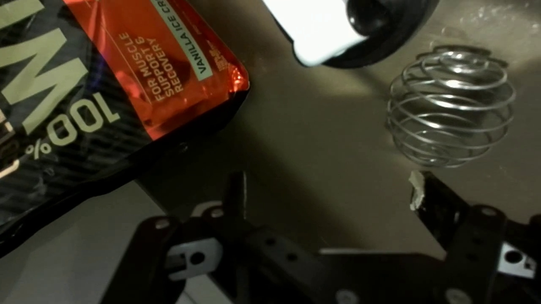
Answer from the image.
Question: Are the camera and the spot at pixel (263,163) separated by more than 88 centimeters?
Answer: no

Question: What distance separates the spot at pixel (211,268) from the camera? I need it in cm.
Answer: approx. 11.6 centimeters

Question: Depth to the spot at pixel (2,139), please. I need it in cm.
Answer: approx. 18.2 centimeters

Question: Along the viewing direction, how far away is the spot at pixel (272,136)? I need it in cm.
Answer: approx. 31.4 centimeters

